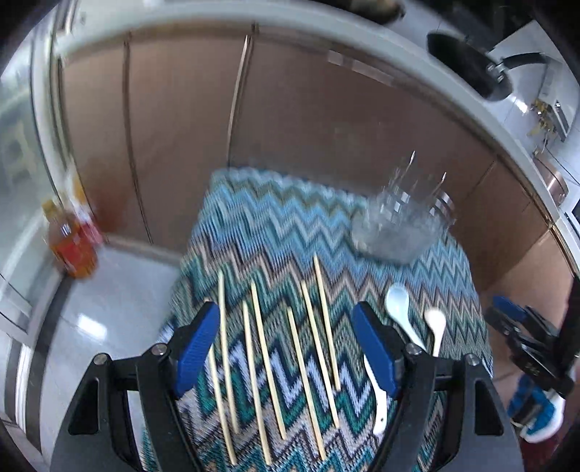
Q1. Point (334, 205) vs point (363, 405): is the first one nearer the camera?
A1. no

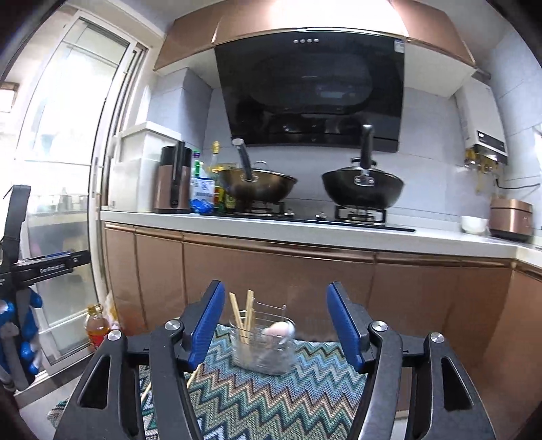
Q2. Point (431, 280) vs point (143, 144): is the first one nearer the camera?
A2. yes

